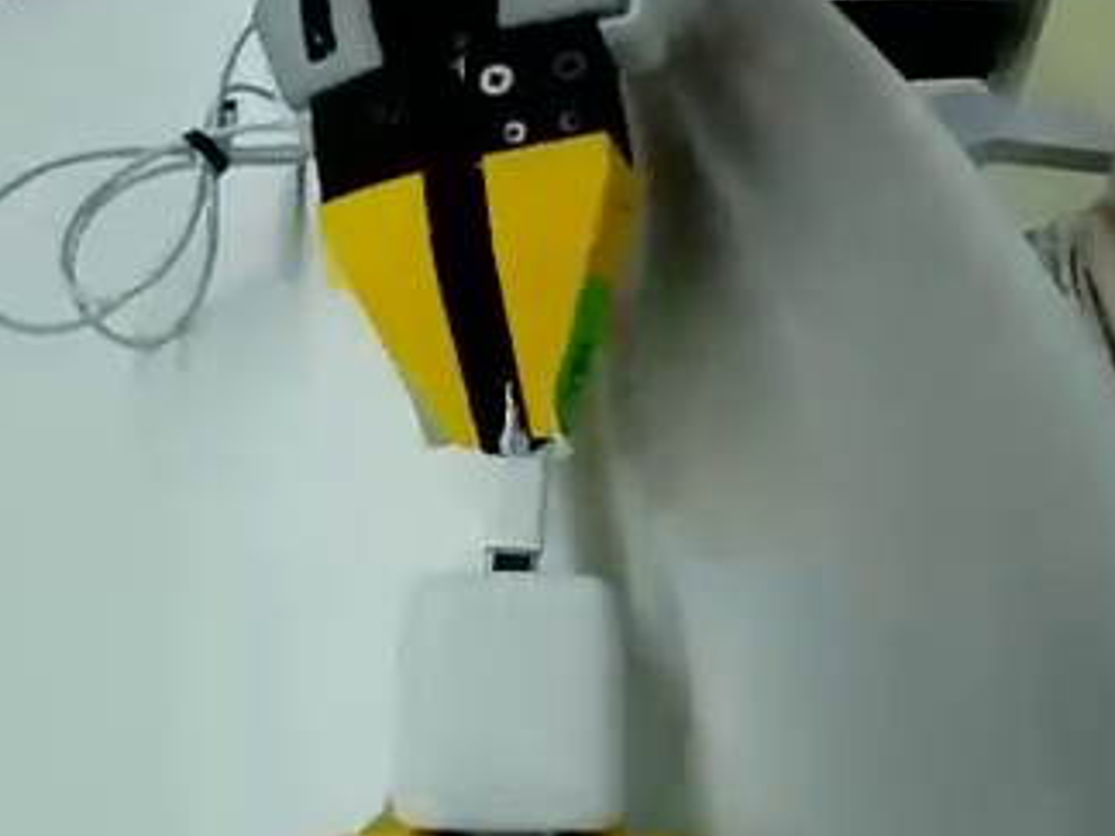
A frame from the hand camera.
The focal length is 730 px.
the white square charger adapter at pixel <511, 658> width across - 0.03 m.
